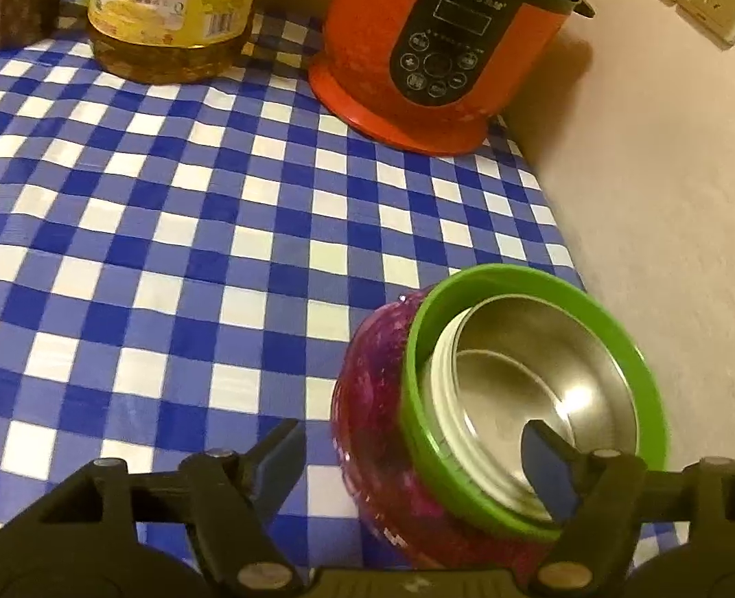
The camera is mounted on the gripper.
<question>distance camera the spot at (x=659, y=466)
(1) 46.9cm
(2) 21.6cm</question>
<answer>2</answer>
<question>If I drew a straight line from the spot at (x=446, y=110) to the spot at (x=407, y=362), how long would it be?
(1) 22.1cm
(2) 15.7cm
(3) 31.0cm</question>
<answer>3</answer>
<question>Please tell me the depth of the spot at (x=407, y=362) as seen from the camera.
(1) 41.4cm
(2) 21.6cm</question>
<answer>2</answer>
